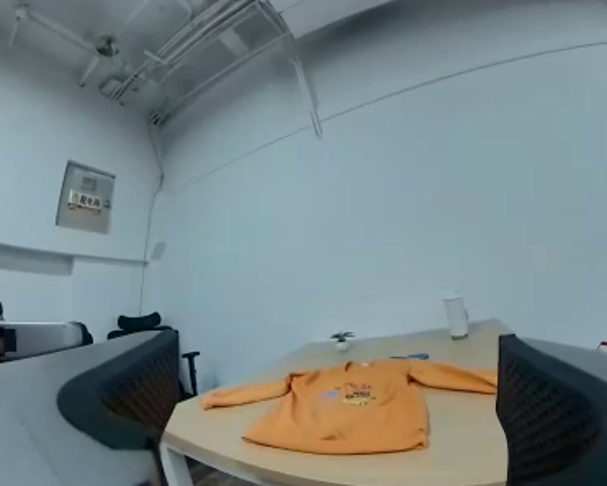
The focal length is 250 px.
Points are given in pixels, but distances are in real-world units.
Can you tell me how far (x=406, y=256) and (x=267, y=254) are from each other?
868mm

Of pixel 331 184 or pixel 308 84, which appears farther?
pixel 308 84

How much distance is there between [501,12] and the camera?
3.233ft

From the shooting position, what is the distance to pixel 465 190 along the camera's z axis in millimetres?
1104

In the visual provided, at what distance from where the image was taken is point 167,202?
224.2 centimetres

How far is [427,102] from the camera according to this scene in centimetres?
122.9

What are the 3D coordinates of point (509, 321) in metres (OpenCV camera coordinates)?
(0.973, 0.402, 0.945)

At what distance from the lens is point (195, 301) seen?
6.218 feet

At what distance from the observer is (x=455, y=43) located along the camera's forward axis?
115.4 centimetres

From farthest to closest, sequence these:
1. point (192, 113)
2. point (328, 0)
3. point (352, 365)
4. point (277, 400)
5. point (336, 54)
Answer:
point (192, 113) → point (336, 54) → point (328, 0) → point (352, 365) → point (277, 400)

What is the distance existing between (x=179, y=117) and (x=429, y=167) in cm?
256.4

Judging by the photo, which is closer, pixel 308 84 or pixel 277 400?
pixel 277 400

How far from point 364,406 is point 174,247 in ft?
6.752

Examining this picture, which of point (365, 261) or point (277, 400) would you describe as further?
point (365, 261)

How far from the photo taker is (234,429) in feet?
1.634

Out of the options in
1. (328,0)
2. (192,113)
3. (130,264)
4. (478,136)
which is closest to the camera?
(478,136)

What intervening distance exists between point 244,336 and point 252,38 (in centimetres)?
250.5

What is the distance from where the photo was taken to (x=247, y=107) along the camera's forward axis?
1.904 metres

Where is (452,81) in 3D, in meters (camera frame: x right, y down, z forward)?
(0.899, -0.980, 1.163)

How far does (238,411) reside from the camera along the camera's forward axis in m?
0.597

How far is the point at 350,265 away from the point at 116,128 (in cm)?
246.5

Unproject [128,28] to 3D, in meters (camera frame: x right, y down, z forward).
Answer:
(-1.549, -1.760, 1.435)

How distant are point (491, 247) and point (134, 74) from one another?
9.805ft
